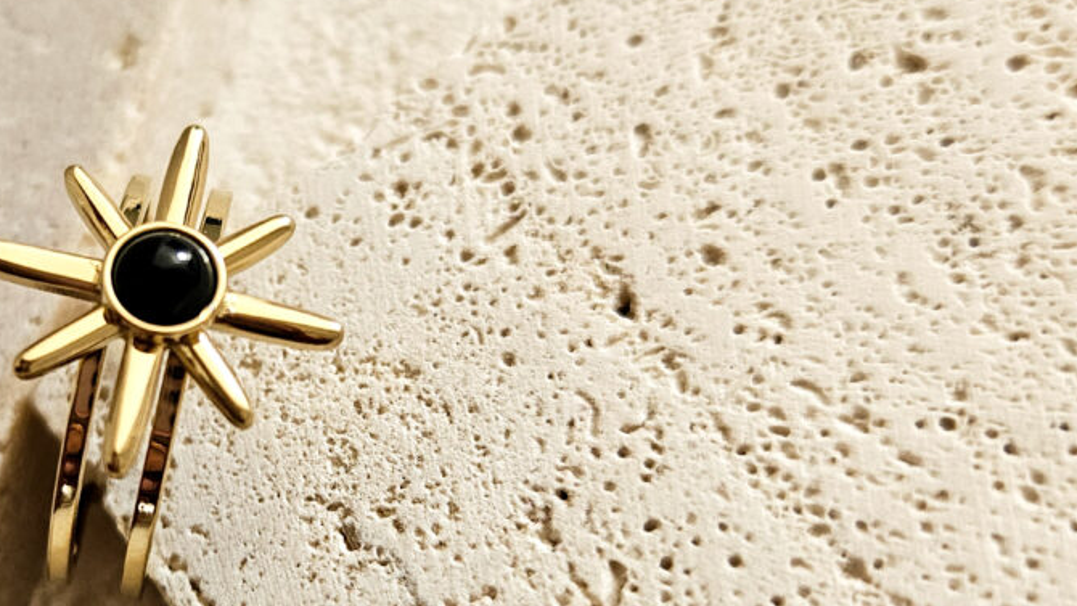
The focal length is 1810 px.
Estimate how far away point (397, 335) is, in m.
0.105
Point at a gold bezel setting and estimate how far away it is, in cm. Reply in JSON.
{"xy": [147, 322], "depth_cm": 9.1}
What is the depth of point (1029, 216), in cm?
9.4
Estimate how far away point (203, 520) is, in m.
0.105
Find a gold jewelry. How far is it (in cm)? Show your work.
Pixel: (150, 323)
Endpoints: (65, 579), (198, 126)
Span in pixels = √((198 − 65)² + (579 − 126)²) = 472 px
Actual span ≈ 2.4 cm
Distance from the camera = focal length × actual span ÷ span in pixels = 1810 × 2.4 ÷ 472 = 9.2 cm
